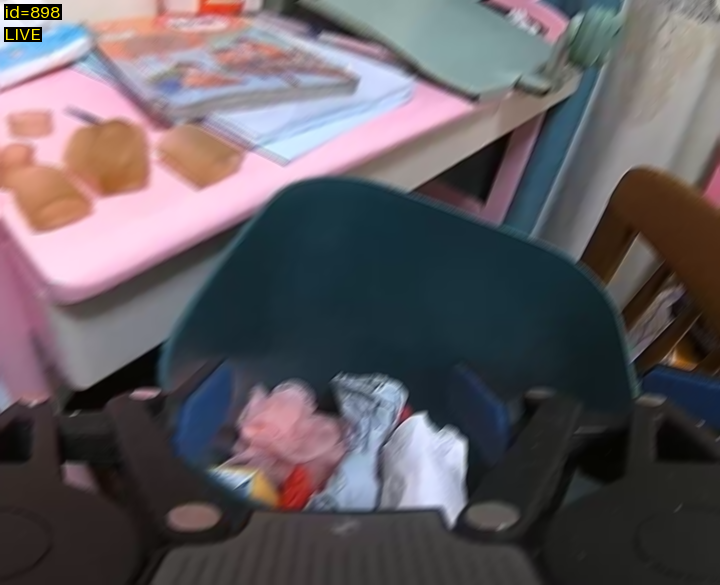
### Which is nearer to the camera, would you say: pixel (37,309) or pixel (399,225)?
pixel (37,309)

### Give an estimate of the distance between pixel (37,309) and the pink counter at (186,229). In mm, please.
96 mm

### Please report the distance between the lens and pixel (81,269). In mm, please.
213 mm

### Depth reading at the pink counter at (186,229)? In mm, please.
253 mm

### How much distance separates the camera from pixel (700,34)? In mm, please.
784 mm

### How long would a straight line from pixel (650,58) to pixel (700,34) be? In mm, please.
137 mm

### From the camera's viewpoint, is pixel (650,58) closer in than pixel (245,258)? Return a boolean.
false

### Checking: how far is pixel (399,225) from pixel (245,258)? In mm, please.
116 mm

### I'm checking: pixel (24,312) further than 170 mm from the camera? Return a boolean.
true

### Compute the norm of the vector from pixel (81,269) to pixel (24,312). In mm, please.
90 mm

